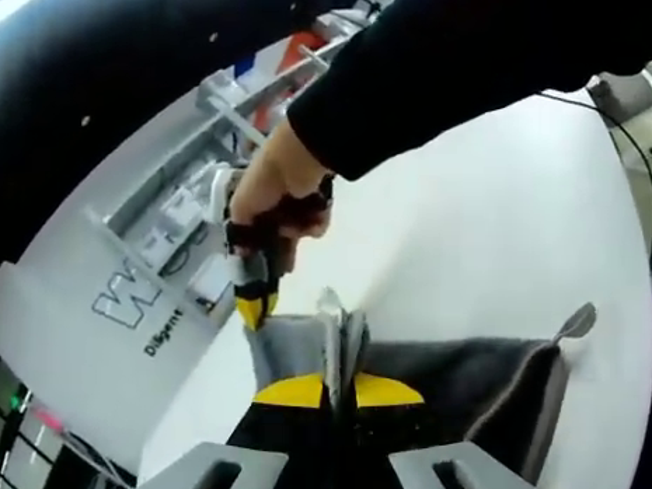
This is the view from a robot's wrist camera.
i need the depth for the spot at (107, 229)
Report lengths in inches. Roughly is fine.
about 68 inches
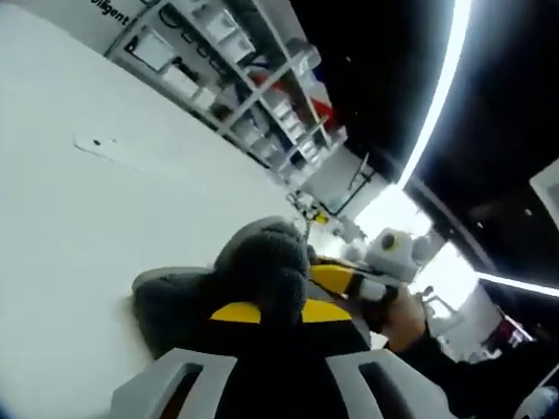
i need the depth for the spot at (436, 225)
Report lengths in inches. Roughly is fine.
about 189 inches
